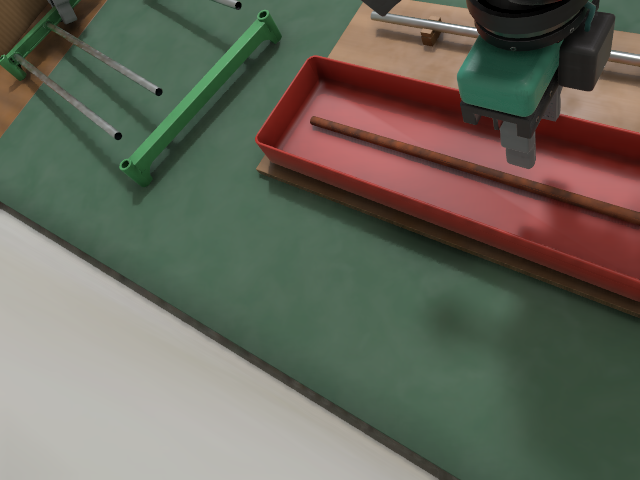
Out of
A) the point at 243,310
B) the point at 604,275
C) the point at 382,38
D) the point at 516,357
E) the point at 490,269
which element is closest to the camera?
the point at 604,275

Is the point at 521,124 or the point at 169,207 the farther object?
the point at 169,207

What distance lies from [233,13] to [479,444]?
619mm

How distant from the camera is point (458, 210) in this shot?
1.651 ft

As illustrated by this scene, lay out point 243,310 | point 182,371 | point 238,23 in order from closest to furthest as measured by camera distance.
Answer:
point 182,371 < point 243,310 < point 238,23

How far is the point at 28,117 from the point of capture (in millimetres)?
822

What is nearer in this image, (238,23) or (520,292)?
(520,292)

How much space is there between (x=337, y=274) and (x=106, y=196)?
0.34 meters

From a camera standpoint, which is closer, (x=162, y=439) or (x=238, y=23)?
(x=162, y=439)

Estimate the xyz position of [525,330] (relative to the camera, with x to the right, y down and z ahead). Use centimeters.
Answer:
(16.7, 7.3, 45.2)

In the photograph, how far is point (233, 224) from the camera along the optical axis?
603 millimetres

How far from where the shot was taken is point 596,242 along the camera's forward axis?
1.473 feet

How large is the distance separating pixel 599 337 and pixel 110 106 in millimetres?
658

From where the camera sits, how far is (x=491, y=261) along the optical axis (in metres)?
0.48

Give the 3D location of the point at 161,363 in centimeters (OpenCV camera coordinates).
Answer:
(-4.2, 3.3, 14.8)

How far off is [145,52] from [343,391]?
56.9 cm

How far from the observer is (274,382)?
0.43m

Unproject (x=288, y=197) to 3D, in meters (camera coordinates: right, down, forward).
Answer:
(-0.034, -0.045, 0.593)

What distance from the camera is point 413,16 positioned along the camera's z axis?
2.063ft

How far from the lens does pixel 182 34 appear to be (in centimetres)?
77.8

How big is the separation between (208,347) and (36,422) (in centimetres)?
32.2

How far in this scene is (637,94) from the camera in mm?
495

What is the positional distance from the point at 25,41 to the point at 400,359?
751 mm
